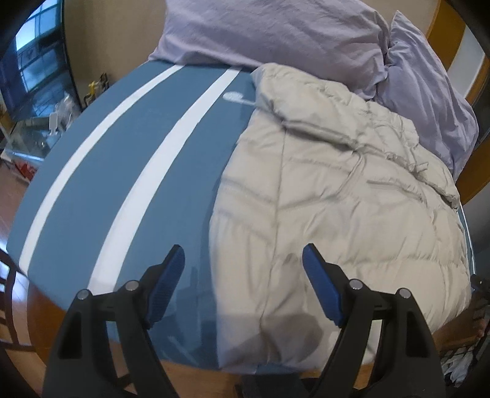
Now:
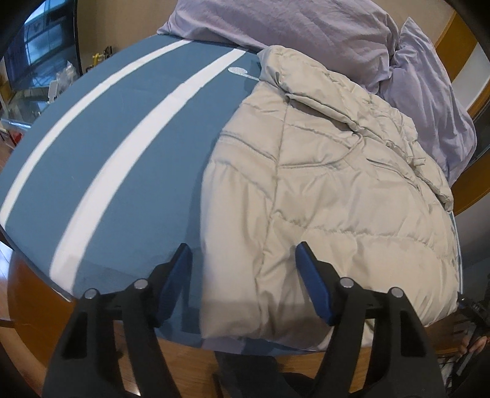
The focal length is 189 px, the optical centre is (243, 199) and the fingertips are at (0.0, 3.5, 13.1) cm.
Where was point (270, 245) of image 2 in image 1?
[272, 289]
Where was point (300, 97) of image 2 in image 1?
[296, 125]
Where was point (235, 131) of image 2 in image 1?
[234, 175]
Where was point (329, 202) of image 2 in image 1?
[329, 237]
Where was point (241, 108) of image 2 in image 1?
[239, 146]
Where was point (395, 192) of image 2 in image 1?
[395, 214]
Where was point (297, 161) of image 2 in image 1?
[296, 201]
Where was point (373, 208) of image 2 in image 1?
[372, 236]
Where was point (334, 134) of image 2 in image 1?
[333, 160]
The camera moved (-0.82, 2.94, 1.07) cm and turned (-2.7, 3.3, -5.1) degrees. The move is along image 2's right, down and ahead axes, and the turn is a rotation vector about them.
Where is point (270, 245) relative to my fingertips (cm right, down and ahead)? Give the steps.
Match in image 1: (272, 289)
Lens distortion: too large to triangulate
Estimated depth ≈ 10.8 cm
Right of the camera = (x - centre x) * depth / focal length = (270 - 243) * 10.8 / 189 = 1.5 cm
Down from the camera = (y - centre y) * depth / focal length = (245 - 199) * 10.8 / 189 = 2.6 cm
From the fingertips = (right, down, depth) - fingertips = (1.5, 2.6, 10.8) - (0.0, 3.5, 13.1) = (1.5, -0.9, -2.3) cm
Between the fingers? maybe
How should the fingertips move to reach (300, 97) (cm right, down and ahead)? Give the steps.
Match in image 1: (296, 125)
Lens distortion: too large to triangulate
Estimated depth ≈ 19.8 cm
Right of the camera ≈ 6.9 cm
Down from the camera ≈ -12.5 cm
From the fingertips = (right, down, depth) - fingertips = (6.9, -12.5, 19.8) - (0.0, 3.5, 13.1) = (6.9, -16.0, 6.7) cm
Between the fingers? no
